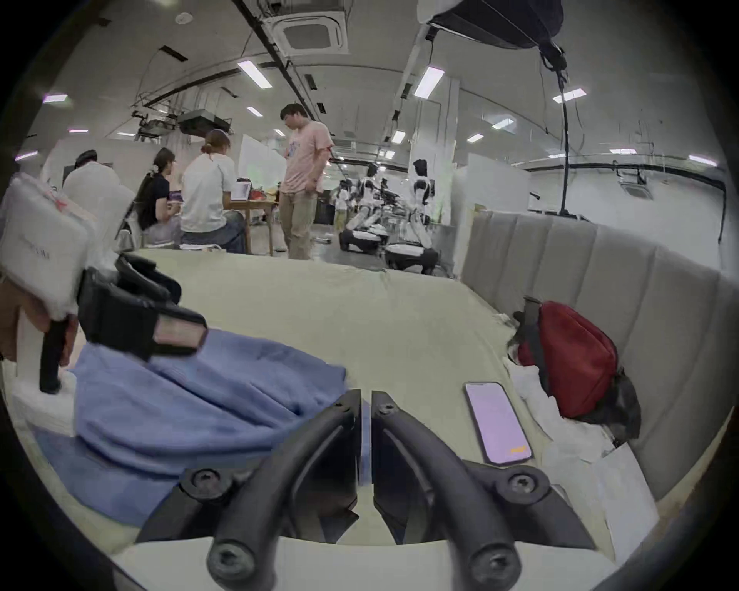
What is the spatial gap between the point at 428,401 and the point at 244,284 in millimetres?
616

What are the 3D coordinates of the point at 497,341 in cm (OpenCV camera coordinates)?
(32.7, 11.5, 48.9)

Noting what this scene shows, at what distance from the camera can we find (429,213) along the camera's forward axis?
281.6 centimetres

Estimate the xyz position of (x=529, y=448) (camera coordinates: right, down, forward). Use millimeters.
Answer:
(230, 219, 206)

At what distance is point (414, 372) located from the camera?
371 mm

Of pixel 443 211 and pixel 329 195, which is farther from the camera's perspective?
pixel 329 195

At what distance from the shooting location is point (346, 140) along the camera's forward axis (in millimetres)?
6561

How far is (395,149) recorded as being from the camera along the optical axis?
6.253m

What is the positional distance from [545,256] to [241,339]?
2.449 ft

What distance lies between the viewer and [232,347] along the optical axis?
33.2cm

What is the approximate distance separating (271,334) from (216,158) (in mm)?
1419

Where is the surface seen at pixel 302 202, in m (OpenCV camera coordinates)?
(-0.505, -0.711, 1.518)

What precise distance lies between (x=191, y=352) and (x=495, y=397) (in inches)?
20.58

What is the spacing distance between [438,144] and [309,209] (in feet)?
16.554

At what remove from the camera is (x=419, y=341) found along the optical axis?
1.533ft

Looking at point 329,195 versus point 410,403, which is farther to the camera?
point 329,195

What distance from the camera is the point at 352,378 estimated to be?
13.36 inches

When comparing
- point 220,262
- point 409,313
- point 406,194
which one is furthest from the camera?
point 406,194

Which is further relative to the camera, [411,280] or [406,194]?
[406,194]

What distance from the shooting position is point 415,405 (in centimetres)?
30.0

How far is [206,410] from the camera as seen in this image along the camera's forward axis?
0.665 feet

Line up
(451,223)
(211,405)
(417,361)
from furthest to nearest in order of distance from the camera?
(451,223), (417,361), (211,405)

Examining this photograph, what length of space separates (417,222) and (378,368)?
2.682 meters
